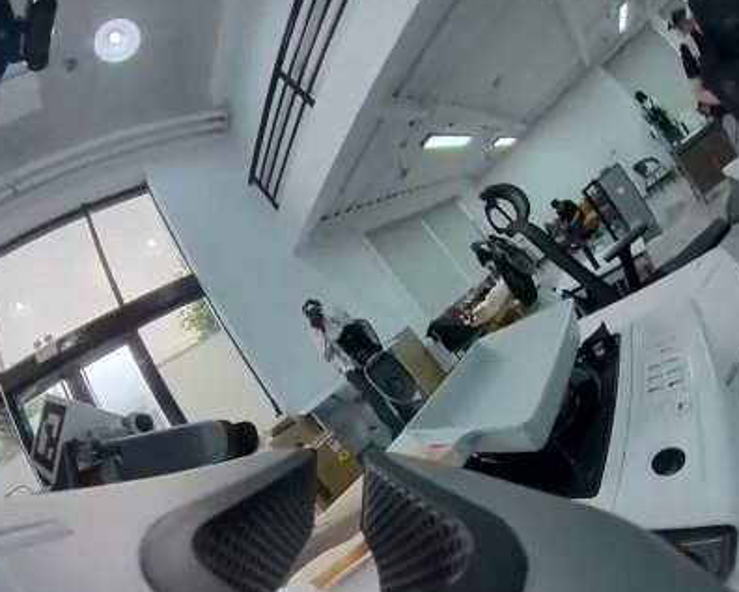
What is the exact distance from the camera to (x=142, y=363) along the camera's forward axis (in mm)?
2292

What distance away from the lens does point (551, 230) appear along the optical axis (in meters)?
4.90

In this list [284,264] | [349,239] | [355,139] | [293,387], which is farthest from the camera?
[349,239]

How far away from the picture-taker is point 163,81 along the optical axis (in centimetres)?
243.8

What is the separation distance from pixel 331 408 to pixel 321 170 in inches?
83.45

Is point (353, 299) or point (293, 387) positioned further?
point (353, 299)

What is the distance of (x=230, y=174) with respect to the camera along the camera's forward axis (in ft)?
11.17

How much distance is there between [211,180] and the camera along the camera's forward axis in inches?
128.22

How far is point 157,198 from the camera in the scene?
2856mm

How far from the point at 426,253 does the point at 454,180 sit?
2184mm

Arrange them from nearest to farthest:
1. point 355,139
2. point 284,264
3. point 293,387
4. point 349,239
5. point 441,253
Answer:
point 355,139 < point 293,387 < point 284,264 < point 349,239 < point 441,253

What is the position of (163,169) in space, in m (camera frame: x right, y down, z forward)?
(-2.695, -1.750, 3.016)

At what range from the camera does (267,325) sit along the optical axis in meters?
2.89

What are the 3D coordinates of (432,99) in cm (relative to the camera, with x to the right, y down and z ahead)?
(69.8, -207.2, 267.7)

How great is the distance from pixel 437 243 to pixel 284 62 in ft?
11.65

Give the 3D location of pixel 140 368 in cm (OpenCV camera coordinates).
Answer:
(-231.2, 72.7, 226.1)

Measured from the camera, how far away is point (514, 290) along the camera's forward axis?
3634mm

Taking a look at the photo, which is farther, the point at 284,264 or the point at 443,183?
the point at 443,183

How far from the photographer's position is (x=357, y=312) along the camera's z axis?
3414mm

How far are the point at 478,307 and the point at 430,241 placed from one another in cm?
153.3

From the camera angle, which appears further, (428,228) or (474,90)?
(428,228)

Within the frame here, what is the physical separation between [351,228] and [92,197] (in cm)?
355.2

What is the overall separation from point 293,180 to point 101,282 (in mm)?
2441
